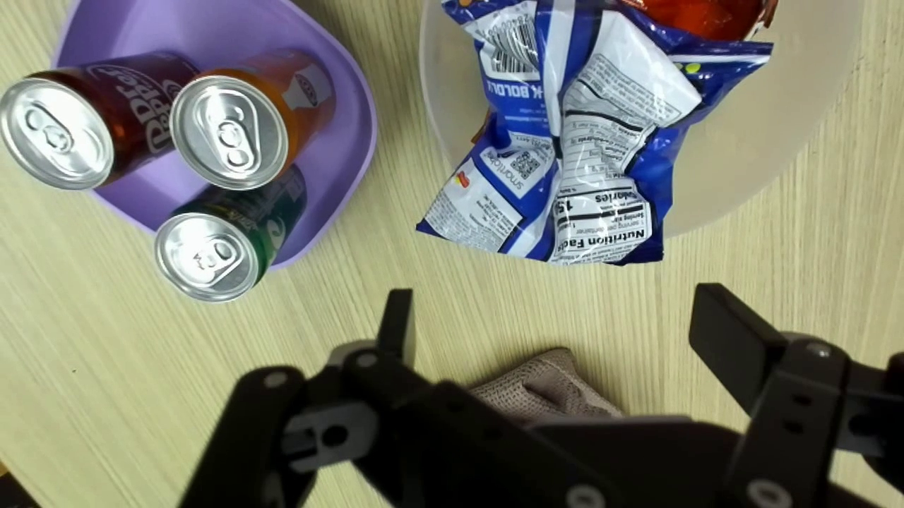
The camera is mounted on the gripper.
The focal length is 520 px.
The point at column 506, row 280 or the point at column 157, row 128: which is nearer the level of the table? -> The point at column 506, row 280.
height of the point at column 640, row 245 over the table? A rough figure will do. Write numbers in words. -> Twelve centimetres.
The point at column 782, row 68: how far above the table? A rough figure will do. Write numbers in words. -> Six centimetres.
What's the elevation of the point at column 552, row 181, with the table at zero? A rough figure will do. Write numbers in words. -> Twelve centimetres.
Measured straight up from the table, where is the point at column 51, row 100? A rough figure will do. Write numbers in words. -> Eleven centimetres.
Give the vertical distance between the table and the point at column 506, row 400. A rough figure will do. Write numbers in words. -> Four centimetres.
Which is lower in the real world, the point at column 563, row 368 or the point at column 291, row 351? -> The point at column 291, row 351.
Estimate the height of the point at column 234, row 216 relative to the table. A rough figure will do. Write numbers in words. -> Ten centimetres.
